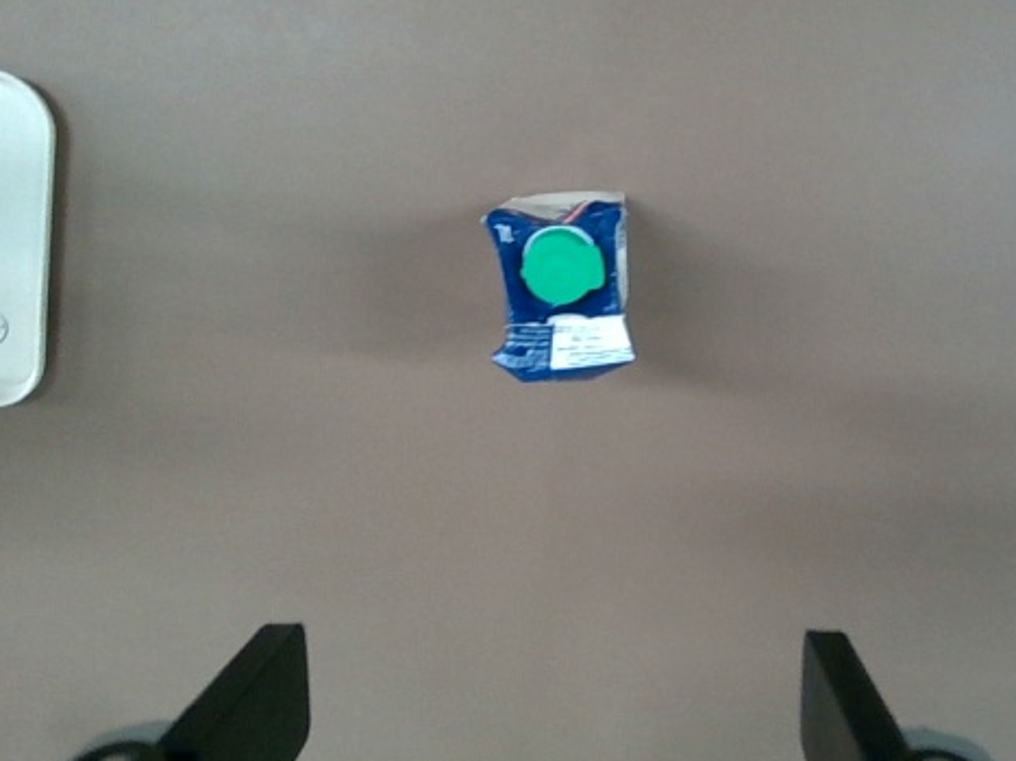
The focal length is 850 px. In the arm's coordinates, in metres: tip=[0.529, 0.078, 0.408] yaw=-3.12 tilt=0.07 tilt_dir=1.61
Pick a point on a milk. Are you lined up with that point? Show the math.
Milk: at (560, 285)
Going straight down, the gripper lands at: (595, 319)
Error right in the picture ≈ -0.012 m
Error up in the picture ≈ 0.046 m
Picture right, in the arm's axes = (cos(yaw), sin(yaw)) = (cos(-3.12), sin(-3.12)) = (-1.000, -0.022)
Picture up, in the arm's axes = (-sin(yaw), cos(yaw)) = (0.022, -1.000)
Move = error right * picture right + error up * picture up = -0.012 * (-1.000, -0.022) + 0.046 * (0.022, -1.000) = (0.013, -0.046) m
Goal = tip + move = (0.529, 0.078) + (0.013, -0.046) = (0.542, 0.032) m
Distance to move = sqrt(0.013^2 + (-0.046)^2) = 0.048 m
Lined up (within 0.02 m)? 0.048 >= 0.02, so no
